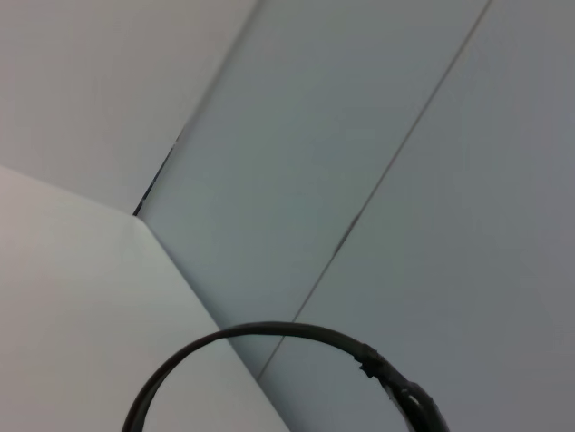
depth check: the point at [532, 356] beyond the point at [450, 296]?
[A] Yes
[B] No
B
How much distance separates the camera from the point at [443, 79]?
[A] 29.2 inches
[B] 20.1 inches
[C] 42.3 inches
B
I want to know how far the point at [542, 254] is from the camera.
[A] 1.7 inches
[B] 3.5 inches
[C] 7.4 inches
[D] 15.7 inches
D
